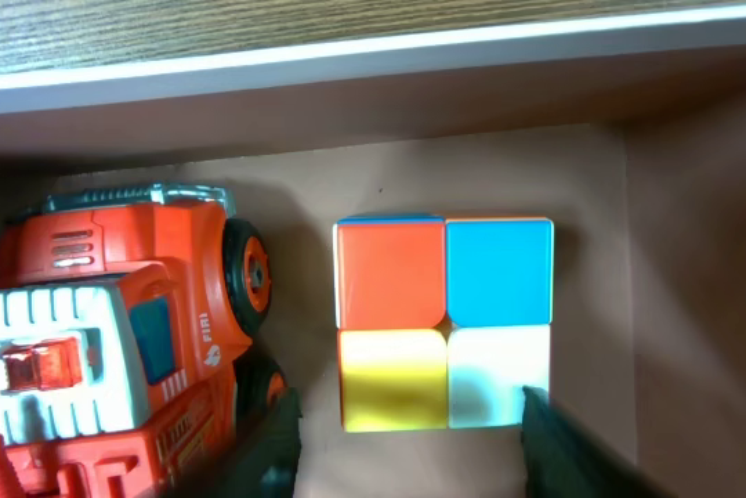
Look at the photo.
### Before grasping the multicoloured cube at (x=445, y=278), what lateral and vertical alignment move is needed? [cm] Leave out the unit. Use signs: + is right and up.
(0.8, 2.2)

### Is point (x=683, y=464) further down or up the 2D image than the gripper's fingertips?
down

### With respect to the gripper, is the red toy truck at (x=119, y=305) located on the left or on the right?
left

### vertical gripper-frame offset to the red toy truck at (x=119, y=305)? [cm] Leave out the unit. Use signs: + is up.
2.4

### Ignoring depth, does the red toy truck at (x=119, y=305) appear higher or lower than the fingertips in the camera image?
higher

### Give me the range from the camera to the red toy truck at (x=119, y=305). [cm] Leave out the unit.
8.8

